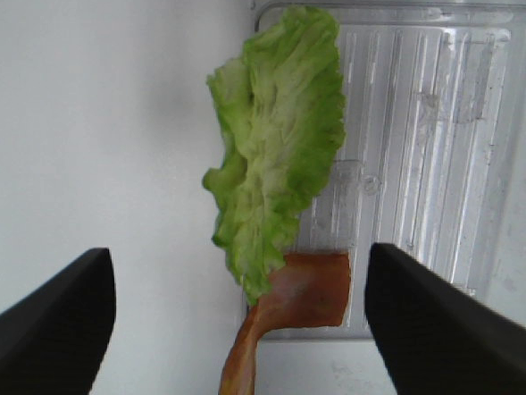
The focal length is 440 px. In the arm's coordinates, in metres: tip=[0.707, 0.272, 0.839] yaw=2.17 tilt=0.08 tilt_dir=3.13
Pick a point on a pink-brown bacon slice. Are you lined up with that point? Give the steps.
Pink-brown bacon slice: at (308, 296)
Where the gripper would land: (234, 245)
Error right in the image ~ 0.044 m
Error up in the image ~ -0.072 m
Image right, in the arm's axes = (cos(yaw), sin(yaw)) = (cos(2.17), sin(2.17)) = (-0.564, 0.826)
Image up, in the arm's axes = (-sin(yaw), cos(yaw)) = (-0.826, -0.564)
Move = error right * image right + error up * image up = 0.044 * (-0.564, 0.826) + (-0.072) * (-0.826, -0.564) = (0.035, 0.077) m
New position = tip + move = (0.707, 0.272) + (0.035, 0.077) = (0.742, 0.349) m
Distance to move = sqrt(0.035**2 + 0.077**2) = 0.085 m
Lined up (within 0.02 m)? 0.085 >= 0.02, so no
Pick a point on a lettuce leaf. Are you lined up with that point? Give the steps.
Lettuce leaf: at (279, 99)
Where the gripper would land: (234, 245)
Error right in the image ~ 0.020 m
Error up in the image ~ 0.037 m
Image right, in the arm's axes = (cos(yaw), sin(yaw)) = (cos(2.17), sin(2.17)) = (-0.564, 0.826)
Image up, in the arm's axes = (-sin(yaw), cos(yaw)) = (-0.826, -0.564)
Move = error right * image right + error up * image up = 0.020 * (-0.564, 0.826) + 0.037 * (-0.826, -0.564) = (-0.042, -0.004) m
New position = tip + move = (0.707, 0.272) + (-0.042, -0.004) = (0.665, 0.268) m
Distance to move = sqrt((-0.042)**2 + (-0.004)**2) = 0.042 m
Lined up (within 0.02 m)? 0.042 >= 0.02, so no
